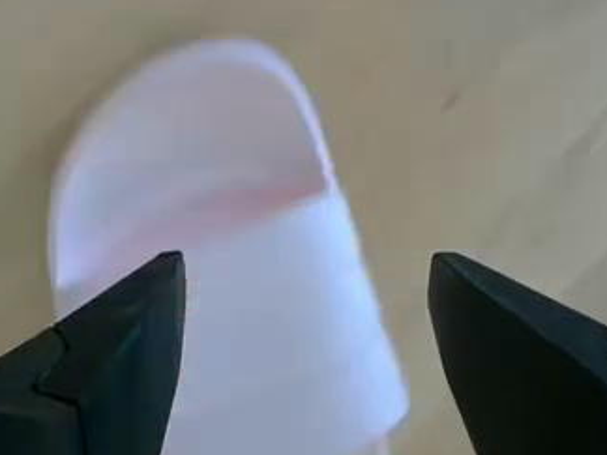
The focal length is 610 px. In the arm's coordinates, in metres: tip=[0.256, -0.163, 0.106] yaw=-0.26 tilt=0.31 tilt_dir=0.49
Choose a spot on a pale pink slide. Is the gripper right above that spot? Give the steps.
Pale pink slide: pixel (195, 175)
Where the gripper would land: (194, 184)
Gap right in the picture ≈ 0.001 m
Gap up in the picture ≈ 0.003 m
Picture right, in the arm's axes = (cos(yaw), sin(yaw)) = (cos(-0.26), sin(-0.26)) = (0.966, -0.257)
Picture up, in the arm's axes = (-sin(yaw), cos(yaw)) = (0.257, 0.966)
Move = gap right * picture right + gap up * picture up = 0.001 * (0.966, -0.257) + 0.003 * (0.257, 0.966) = (0.002, 0.003) m
New position = tip + move = (0.256, -0.163) + (0.002, 0.003) = (0.258, -0.160) m
Length of the move = sqrt(0.002^2 + 0.003^2) = 0.004 m
Lined up (within 0.02 m)? 0.004 < 0.02, so yes
